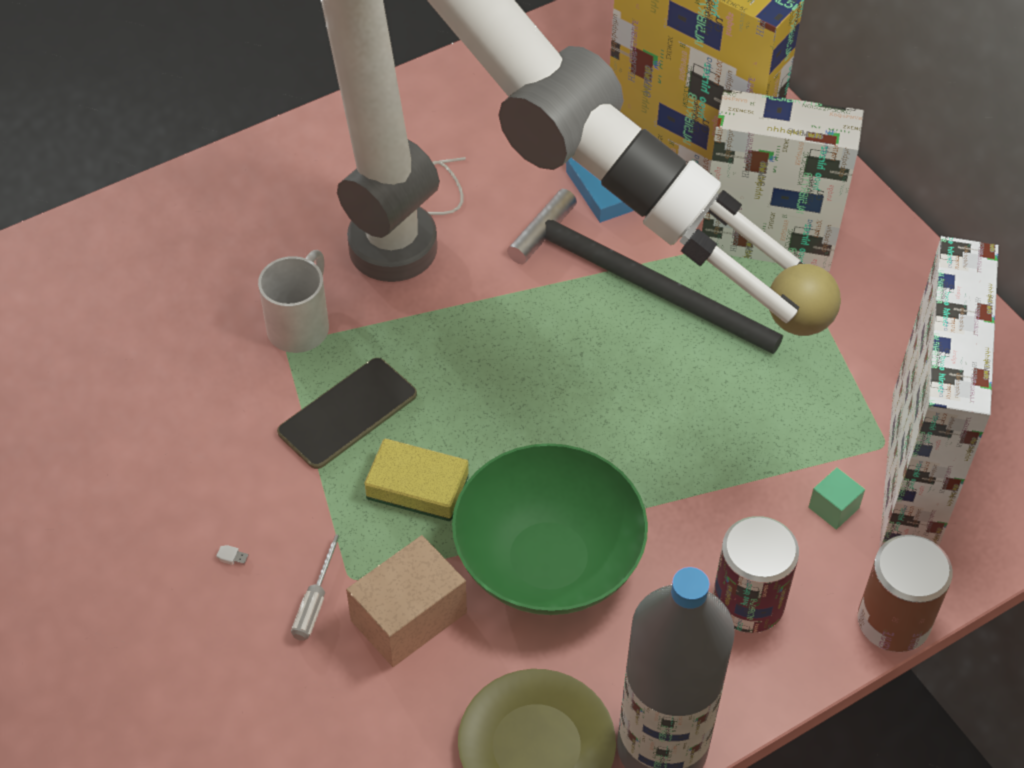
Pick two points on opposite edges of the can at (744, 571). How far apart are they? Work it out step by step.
Actual size ≈ 7.2 cm
Opposite edges: (718, 565), (791, 583)
Size in pixels = sqrt((791 - 718)^2 + (583 - 565)^2) = 75 px
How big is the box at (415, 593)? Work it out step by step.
Actual size ≈ 11.0 cm
Opposite edges: (362, 633), (451, 567)
Size in pixels = sqrt((451 - 362)^2 + (633 - 567)^2) = 111 px
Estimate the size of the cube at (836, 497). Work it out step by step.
Actual size ≈ 5.1 cm
Opposite edges: (821, 517), (851, 479)
Size in pixels = sqrt((851 - 821)^2 + (517 - 479)^2) = 48 px
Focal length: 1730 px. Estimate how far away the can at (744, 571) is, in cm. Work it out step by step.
Distance from the camera = focal length * actual size / size in pixels = 1730 * 7.2 / 75 = 166.1 cm
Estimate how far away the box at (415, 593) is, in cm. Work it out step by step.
Distance from the camera = focal length * actual size / size in pixels = 1730 * 11.0 / 111 = 171.4 cm
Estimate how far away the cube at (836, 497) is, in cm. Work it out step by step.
Distance from the camera = focal length * actual size / size in pixels = 1730 * 5.1 / 48 = 183.8 cm
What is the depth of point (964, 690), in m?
2.506
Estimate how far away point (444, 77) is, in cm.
221.0
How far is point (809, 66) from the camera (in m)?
2.158
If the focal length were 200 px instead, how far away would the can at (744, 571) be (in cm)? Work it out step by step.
Distance from the camera = focal length * actual size / size in pixels = 200 * 7.2 / 75 = 19.2 cm
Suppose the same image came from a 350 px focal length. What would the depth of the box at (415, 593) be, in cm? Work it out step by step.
Distance from the camera = focal length * actual size / size in pixels = 350 * 11.0 / 111 = 34.7 cm
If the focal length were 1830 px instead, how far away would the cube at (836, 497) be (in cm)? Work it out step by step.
Distance from the camera = focal length * actual size / size in pixels = 1830 * 5.1 / 48 = 194.4 cm
